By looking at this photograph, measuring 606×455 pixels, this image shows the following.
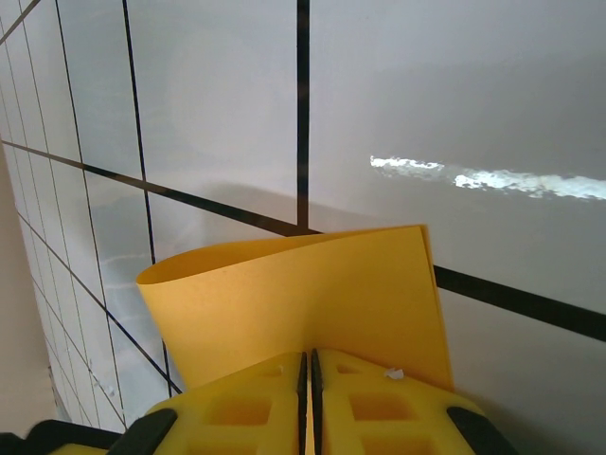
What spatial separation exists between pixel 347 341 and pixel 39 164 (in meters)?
0.370

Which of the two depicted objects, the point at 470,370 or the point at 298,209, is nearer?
the point at 470,370

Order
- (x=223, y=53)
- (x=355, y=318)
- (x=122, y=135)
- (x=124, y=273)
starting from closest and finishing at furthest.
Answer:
(x=355, y=318), (x=223, y=53), (x=122, y=135), (x=124, y=273)

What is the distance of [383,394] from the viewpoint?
0.225 ft

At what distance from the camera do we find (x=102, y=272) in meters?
0.246

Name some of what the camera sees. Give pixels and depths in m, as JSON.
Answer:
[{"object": "sheet", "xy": [303, 284], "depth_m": 0.085}]

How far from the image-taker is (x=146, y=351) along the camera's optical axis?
207 mm

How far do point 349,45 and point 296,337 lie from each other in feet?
0.217

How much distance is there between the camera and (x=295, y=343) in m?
0.093

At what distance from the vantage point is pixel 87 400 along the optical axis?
0.401m

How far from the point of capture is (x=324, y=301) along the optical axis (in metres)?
0.084

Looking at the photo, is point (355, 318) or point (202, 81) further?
point (202, 81)

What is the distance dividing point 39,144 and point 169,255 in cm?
25.3

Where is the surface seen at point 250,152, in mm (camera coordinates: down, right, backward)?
(-21, -14, -101)

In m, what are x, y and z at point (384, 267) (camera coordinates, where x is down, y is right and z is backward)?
(0.007, 0.016, -0.073)

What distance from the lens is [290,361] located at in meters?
0.082

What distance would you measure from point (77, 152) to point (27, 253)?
0.419 meters

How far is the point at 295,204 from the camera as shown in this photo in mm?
92
